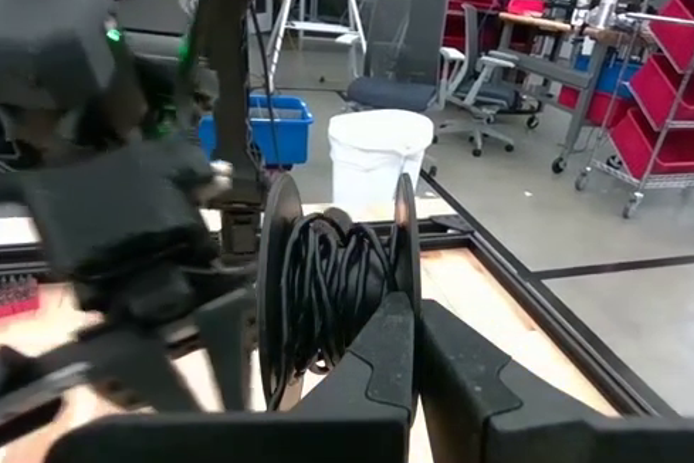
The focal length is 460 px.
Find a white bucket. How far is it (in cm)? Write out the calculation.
Location: (379, 139)
Opposite edges: (333, 162), (423, 156)
Span in pixels = √((423 - 333)² + (162 - 156)²) = 90 px
Real span ≈ 37.7 cm
Depth = focal length × real span / span in pixels = 460 × 37.7 / 90 = 192.7 cm
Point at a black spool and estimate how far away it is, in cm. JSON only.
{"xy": [364, 267], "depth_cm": 12.1}
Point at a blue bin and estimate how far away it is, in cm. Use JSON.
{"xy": [288, 129], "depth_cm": 196.1}
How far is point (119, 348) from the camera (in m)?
0.175
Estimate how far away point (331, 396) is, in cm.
6.1
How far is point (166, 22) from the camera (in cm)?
27.9
